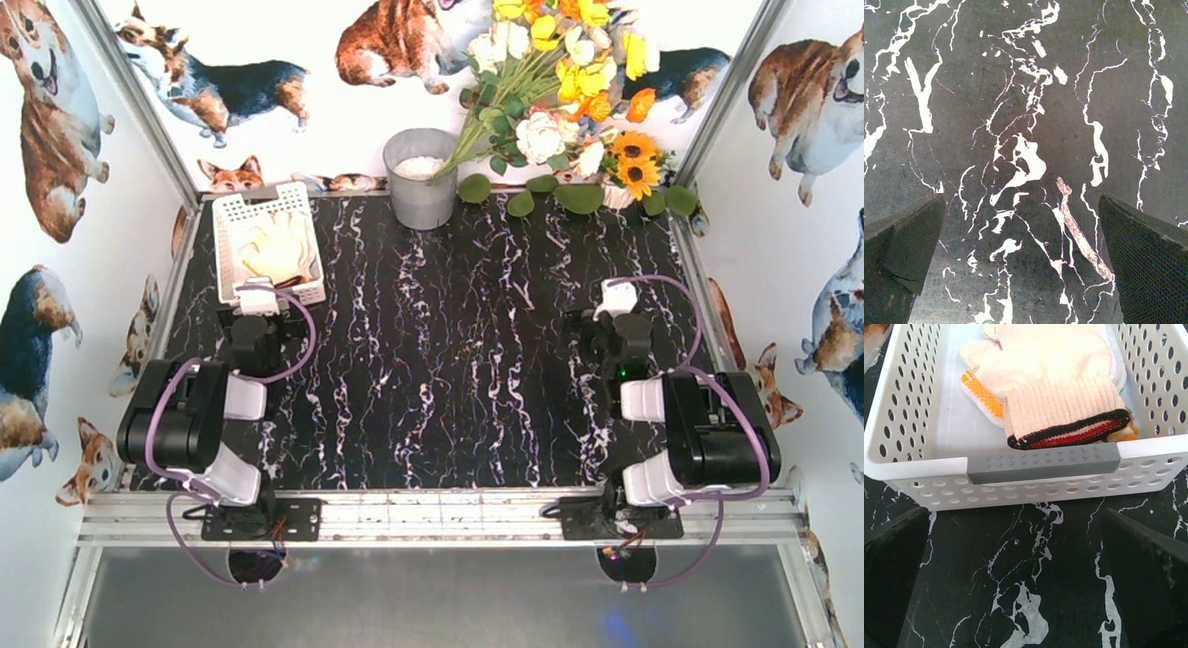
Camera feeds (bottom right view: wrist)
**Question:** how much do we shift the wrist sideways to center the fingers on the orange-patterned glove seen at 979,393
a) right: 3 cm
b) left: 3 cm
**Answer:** b

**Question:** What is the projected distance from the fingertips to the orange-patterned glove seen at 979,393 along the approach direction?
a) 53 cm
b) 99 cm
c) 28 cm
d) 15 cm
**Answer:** d

